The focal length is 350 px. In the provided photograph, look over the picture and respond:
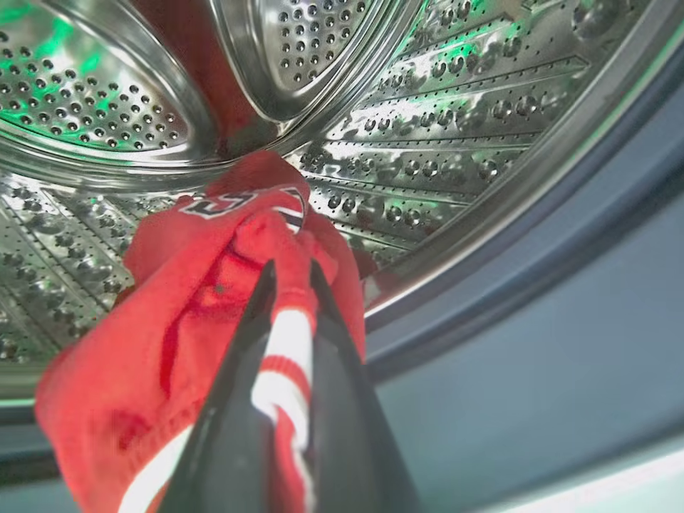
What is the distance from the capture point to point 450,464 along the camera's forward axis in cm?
14.0

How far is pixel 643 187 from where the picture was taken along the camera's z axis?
12.7 centimetres

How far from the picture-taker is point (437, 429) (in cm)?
14.8

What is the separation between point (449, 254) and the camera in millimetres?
191

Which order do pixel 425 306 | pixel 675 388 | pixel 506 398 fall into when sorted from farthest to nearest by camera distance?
1. pixel 425 306
2. pixel 506 398
3. pixel 675 388

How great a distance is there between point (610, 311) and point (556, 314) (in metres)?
0.017

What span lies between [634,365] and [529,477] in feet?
0.168

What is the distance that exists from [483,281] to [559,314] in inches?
1.30

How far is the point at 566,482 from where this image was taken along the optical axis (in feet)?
0.403

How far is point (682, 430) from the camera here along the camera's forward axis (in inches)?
4.33

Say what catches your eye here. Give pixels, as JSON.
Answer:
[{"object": "drum", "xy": [24, 107]}, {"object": "red clothes", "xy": [165, 341]}]

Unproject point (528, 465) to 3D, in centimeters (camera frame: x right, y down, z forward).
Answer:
(6.4, 7.3, 13.0)

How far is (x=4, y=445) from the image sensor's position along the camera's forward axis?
0.119 meters

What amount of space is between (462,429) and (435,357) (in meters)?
0.031

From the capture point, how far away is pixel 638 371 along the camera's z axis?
120 mm

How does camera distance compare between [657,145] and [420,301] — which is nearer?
[657,145]

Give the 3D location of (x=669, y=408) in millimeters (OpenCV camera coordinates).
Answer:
(97, 45, 112)
